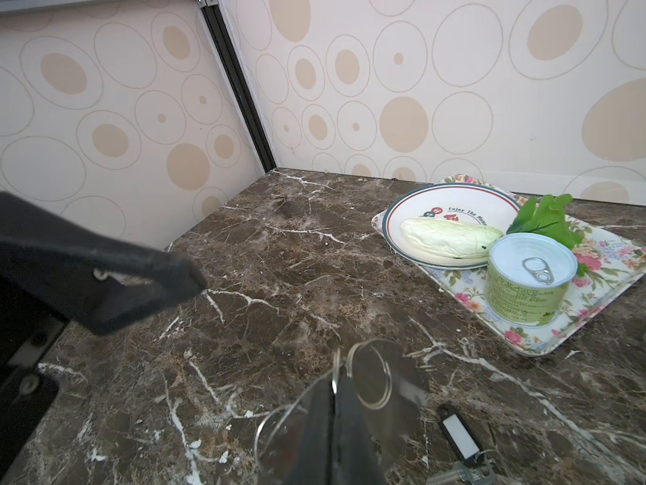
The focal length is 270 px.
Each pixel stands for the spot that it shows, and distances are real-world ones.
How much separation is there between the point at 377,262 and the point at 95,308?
0.344 meters

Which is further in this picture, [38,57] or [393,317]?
[38,57]

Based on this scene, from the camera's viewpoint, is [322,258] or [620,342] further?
[322,258]

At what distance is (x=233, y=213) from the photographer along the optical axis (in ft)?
2.156

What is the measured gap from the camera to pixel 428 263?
1.153 feet

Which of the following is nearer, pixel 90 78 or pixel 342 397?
pixel 342 397

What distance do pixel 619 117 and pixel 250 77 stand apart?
0.736m

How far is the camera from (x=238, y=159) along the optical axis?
2.589 ft

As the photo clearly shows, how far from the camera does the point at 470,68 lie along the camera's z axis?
0.426m

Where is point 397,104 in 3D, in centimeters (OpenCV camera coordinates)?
(14.9, -25.6, 53.0)

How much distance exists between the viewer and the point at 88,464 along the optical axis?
1.007ft

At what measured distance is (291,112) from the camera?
701 millimetres

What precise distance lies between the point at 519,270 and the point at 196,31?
0.792 metres

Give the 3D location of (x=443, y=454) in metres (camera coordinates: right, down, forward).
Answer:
(0.104, 0.169, 0.228)

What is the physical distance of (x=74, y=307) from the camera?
119 millimetres

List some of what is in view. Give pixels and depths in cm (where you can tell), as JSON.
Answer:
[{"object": "green can", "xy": [526, 289], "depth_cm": 25.3}, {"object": "green leaf", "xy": [544, 214], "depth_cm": 28.0}, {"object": "pale cabbage", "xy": [447, 237], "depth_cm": 34.6}, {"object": "keyring", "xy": [388, 378]}, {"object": "floral tray", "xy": [602, 294], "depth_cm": 28.3}, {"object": "black-tag key", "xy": [461, 433]}]

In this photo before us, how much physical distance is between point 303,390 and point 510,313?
0.238m

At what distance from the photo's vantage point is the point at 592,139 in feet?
1.262
